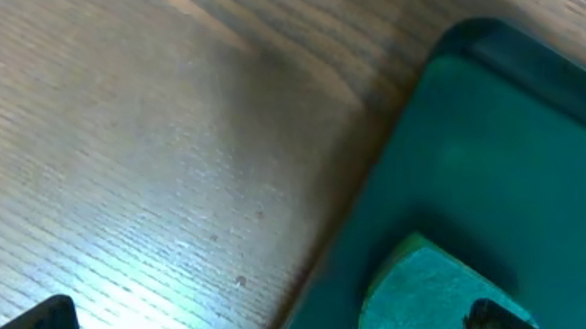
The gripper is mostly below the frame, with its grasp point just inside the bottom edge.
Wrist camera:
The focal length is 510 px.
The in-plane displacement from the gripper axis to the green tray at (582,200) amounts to 15.9 cm to the right and 6.6 cm down.
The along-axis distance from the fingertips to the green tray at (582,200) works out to 14.8 cm.
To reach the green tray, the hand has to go right.
